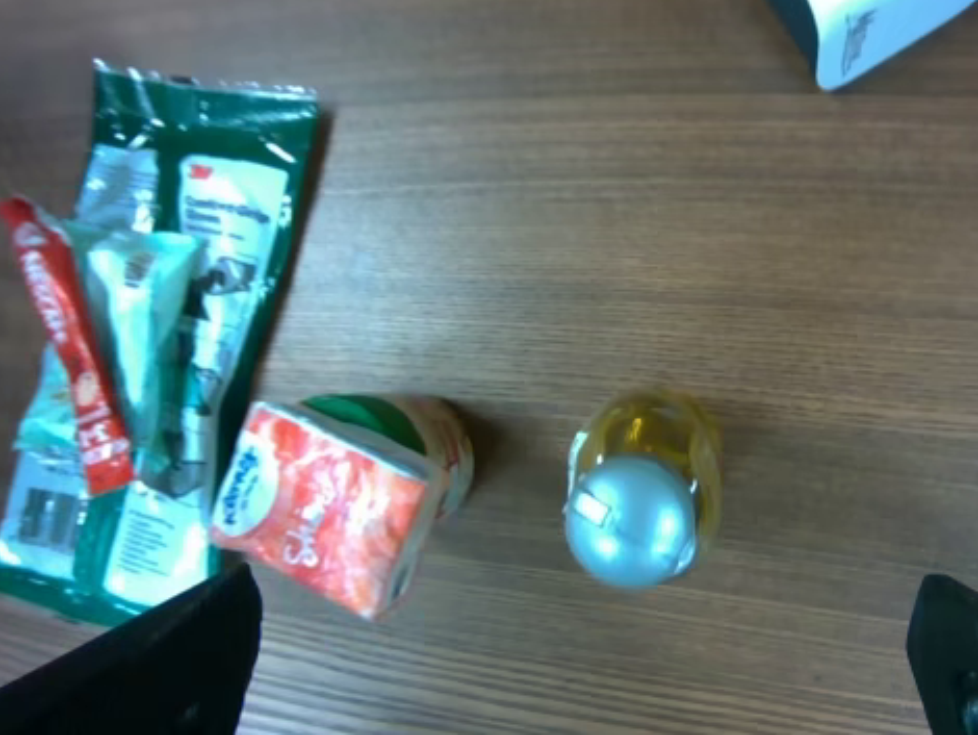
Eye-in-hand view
If the orange pack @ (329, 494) is tapped gently on its right side as the camera sees it, so it shifts a bit, are the bottle @ (644, 457) and the orange pack closer together or further apart afterwards?
a) closer together
b) further apart
b
In a left-to-right scan of the image, is the orange pack met before or after the midpoint?
a) after
b) before
b
Which image half, left or right, should the arm drop a lid in so it is on the other side from the bottle @ (644, 457)?
a) left
b) right
a
